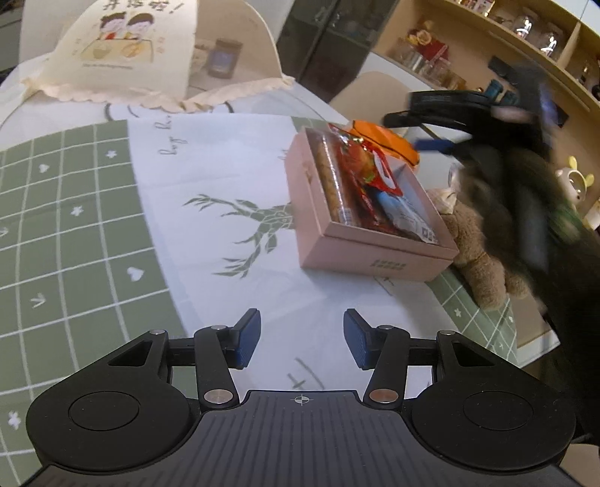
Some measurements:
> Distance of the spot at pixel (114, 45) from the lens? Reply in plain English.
327 mm, roughly.
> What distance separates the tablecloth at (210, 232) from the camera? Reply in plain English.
That's 275 mm.
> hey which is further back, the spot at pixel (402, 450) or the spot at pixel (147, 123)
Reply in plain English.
The spot at pixel (147, 123) is deeper.
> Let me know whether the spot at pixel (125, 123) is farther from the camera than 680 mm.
No.
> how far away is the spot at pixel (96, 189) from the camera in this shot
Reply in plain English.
Its depth is about 247 mm.
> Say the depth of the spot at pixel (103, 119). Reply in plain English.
It's about 329 mm away.
